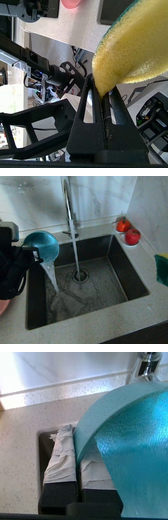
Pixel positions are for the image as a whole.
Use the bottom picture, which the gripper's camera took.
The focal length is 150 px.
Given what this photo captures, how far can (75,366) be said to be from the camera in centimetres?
40.0

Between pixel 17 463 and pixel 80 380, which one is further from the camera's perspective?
pixel 80 380

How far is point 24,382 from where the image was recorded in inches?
15.46

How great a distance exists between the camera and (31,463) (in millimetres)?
303

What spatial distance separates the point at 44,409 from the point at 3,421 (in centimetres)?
11.9

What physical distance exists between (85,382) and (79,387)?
1.8 centimetres

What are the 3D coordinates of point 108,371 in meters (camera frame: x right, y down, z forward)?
(0.064, -0.174, 0.430)

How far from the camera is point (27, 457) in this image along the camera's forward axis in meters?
0.312

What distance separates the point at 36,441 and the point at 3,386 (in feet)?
0.614

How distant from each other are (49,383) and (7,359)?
0.118 m

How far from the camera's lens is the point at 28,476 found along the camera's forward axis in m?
0.281

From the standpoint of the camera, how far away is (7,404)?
413 millimetres

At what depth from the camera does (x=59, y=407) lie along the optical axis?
1.353 feet

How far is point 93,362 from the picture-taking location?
405mm

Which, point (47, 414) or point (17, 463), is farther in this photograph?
point (47, 414)

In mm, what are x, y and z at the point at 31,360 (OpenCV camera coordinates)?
(-130, -187, 359)

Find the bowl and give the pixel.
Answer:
[141,445]
